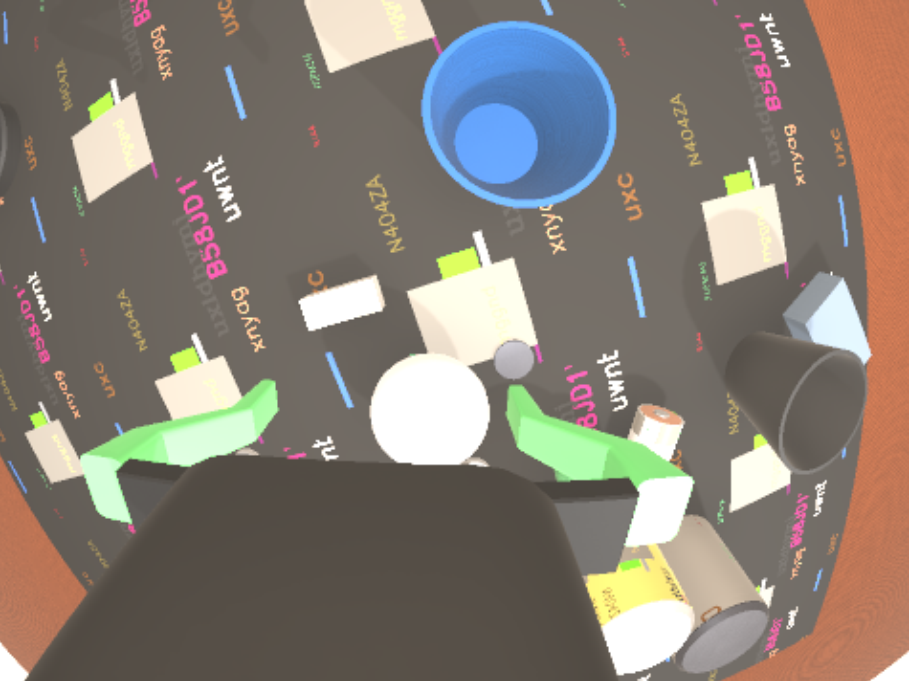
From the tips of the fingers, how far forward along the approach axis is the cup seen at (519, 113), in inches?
6.0

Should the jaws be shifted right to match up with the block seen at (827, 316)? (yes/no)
yes

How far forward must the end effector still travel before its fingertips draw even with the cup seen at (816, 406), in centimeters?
10.2

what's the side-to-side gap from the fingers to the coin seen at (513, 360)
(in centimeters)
right by 6.2

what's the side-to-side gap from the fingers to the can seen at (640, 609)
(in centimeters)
right by 12.0

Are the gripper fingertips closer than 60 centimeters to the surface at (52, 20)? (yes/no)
yes

